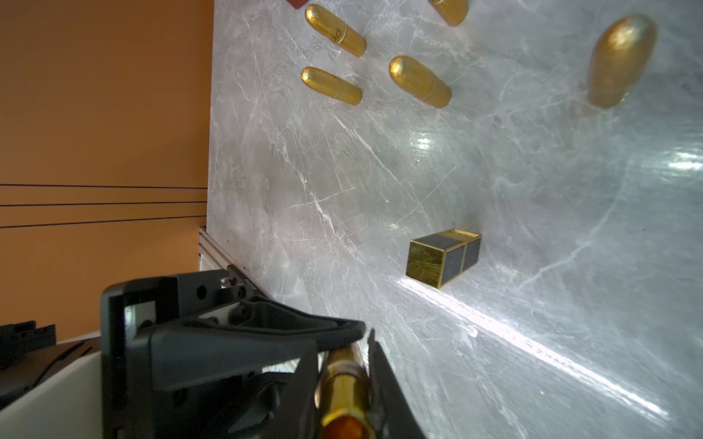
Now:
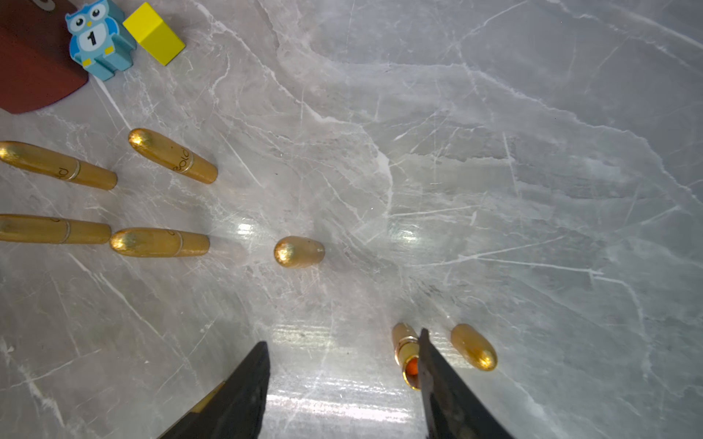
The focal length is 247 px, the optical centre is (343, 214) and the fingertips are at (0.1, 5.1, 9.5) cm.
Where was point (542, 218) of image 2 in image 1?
out of view
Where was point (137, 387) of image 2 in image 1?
[380, 218]
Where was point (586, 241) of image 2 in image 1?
out of view
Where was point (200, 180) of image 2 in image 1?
[446, 23]
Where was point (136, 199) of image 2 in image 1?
[382, 60]
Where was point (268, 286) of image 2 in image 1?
[521, 138]
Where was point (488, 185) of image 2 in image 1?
out of view
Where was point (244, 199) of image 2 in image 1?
[501, 34]
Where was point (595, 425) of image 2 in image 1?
out of view
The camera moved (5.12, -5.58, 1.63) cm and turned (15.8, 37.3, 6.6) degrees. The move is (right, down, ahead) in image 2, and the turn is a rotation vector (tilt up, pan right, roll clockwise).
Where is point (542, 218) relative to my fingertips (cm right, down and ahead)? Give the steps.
In image 1: out of view, so can't triangulate
Depth ≈ 18.8 cm
Right of the camera = (x - centre x) * depth / focal length = (542 - 343) * 18.8 / 247 = 15.1 cm
Down from the camera = (y - centre y) * depth / focal length = (218 - 214) * 18.8 / 247 = 0.3 cm
From the fingertips = (right, down, depth) - fingertips = (15.1, 0.3, 18.8) - (0.1, 5.1, 9.5) = (15.0, -4.8, 9.3) cm
Would closing now pinch that exact spot? no
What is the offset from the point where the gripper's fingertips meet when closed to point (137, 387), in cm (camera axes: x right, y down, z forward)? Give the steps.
In image 1: (380, 218)
Lens distortion: small, but non-square pixels can throw off triangulation
Depth ≈ 20.5 cm
Right of the camera ≈ -17.2 cm
Down from the camera ≈ 13.5 cm
From the fingertips = (right, down, depth) - fingertips = (-17.2, 13.5, 20.5) - (0.1, 5.1, 9.5) = (-17.3, 8.4, 11.0) cm
Would closing now pinch that exact spot? no
